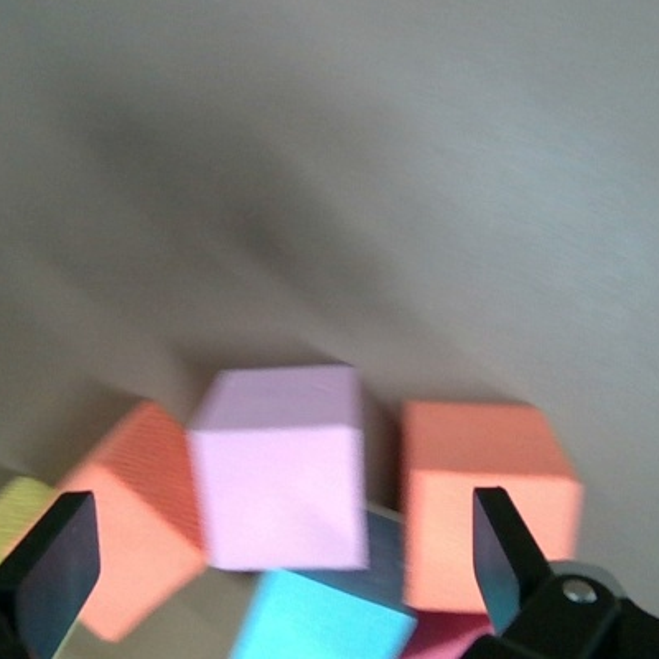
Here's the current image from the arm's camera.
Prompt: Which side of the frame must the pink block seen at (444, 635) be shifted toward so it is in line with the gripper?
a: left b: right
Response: a

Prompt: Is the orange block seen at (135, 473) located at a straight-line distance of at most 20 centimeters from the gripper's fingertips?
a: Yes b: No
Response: a

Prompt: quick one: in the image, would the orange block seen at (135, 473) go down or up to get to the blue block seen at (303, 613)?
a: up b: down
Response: b

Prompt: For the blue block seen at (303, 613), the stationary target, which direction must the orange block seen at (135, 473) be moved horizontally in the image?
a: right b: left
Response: a

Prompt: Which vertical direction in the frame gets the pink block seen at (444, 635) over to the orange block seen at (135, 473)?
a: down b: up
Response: b

